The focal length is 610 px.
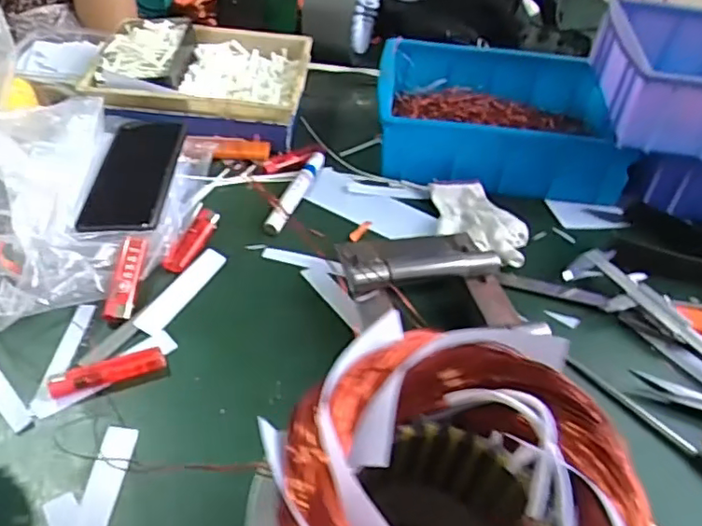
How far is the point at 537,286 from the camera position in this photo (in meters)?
0.608

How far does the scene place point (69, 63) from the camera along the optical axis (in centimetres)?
78.5

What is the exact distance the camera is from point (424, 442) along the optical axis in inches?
11.45

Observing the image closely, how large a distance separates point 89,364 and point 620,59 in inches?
23.43

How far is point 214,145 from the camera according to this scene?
0.699 metres

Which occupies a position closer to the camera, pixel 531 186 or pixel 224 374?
pixel 224 374

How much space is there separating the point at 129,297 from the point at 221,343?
3.53 inches

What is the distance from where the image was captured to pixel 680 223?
70.2 centimetres

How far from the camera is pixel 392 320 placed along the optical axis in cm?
27.6

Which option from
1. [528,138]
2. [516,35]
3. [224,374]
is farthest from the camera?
[516,35]

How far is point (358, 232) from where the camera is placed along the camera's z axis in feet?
2.066

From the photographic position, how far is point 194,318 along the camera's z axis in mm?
526

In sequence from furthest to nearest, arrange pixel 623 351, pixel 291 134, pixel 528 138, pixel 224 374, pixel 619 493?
pixel 291 134 > pixel 528 138 > pixel 623 351 > pixel 224 374 > pixel 619 493

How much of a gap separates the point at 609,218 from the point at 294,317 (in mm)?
374

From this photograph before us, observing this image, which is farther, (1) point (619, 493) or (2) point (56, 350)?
(2) point (56, 350)

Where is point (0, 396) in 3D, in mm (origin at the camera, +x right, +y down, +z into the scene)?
(-259, 99, 454)

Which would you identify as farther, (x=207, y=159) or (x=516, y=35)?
(x=516, y=35)

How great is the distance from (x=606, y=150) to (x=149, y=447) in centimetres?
52.5

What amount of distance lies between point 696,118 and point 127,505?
58.6cm

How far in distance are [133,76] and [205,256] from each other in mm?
264

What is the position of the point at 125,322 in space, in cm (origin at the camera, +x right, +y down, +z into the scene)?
(-18.9, 5.0, 51.3)

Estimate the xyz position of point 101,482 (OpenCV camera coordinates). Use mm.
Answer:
(-167, 147, 409)

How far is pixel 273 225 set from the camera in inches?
24.26
